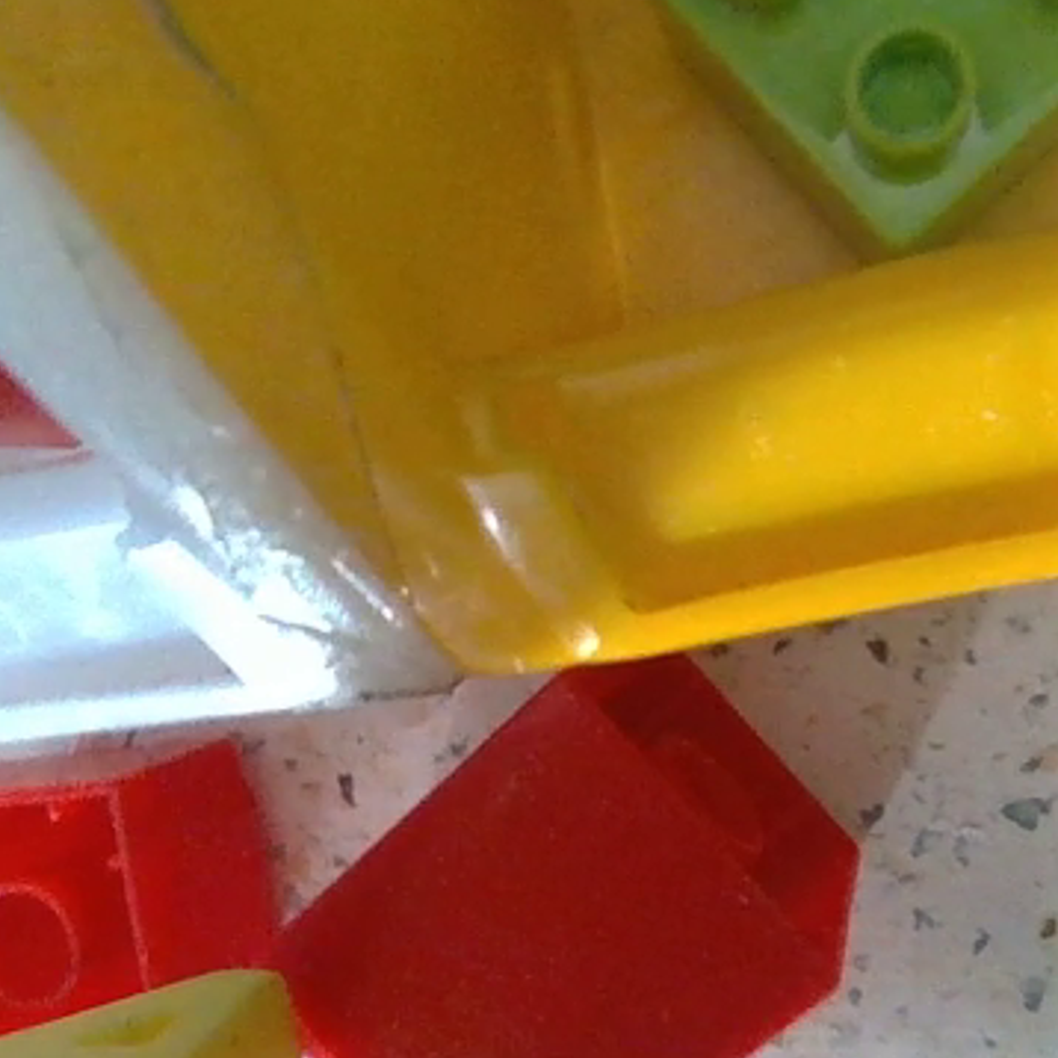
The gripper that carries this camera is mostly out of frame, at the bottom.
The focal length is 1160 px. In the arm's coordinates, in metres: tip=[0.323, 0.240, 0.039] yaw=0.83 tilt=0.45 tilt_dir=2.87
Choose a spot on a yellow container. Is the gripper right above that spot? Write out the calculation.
Yellow container: at (382, 125)
Going straight down, the gripper lands at: (689, 1032)
Error right in the picture ≈ -0.010 m
Error up in the picture ≈ 0.063 m
Picture right, in the arm's axes = (cos(yaw), sin(yaw)) = (cos(0.83), sin(0.83)) = (0.675, 0.738)
Picture up, in the arm's axes = (-sin(yaw), cos(yaw)) = (-0.738, 0.675)
Move = error right × picture right + error up × picture up = -0.010 × (0.675, 0.738) + 0.063 × (-0.738, 0.675) = (-0.053, 0.035) m
Target = tip + move = (0.323, 0.240) + (-0.053, 0.035) = (0.270, 0.275) m
Length of the move = √((-0.053)² + 0.035²) = 0.064 m
Lined up (within 0.02 m)? 0.064 ≥ 0.02, so no
